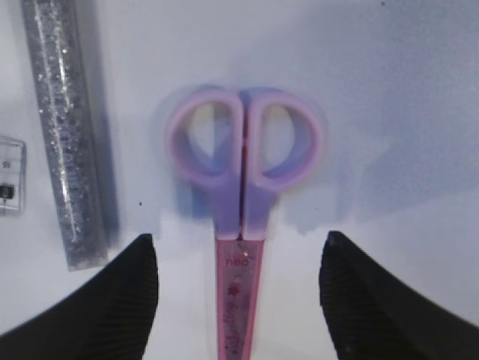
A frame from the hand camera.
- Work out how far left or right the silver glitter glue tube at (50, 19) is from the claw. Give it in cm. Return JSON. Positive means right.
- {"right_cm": -5.3}
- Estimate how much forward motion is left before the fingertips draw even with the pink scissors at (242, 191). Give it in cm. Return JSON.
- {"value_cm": 1.7}
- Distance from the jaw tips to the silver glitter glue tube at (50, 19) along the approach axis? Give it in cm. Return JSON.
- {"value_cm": 1.5}
